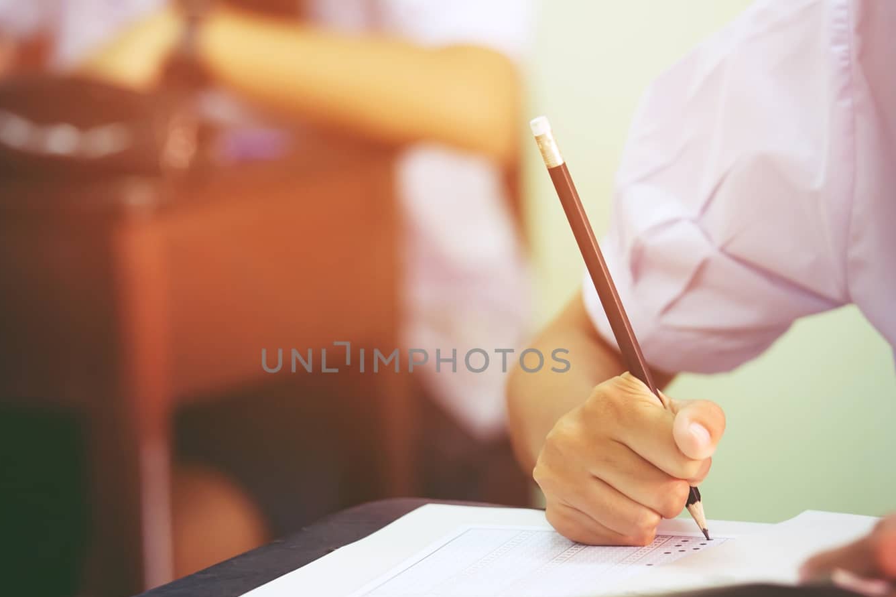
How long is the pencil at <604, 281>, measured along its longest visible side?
171 mm

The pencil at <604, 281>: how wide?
7 mm

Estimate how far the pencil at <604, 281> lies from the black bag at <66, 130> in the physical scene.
874 mm

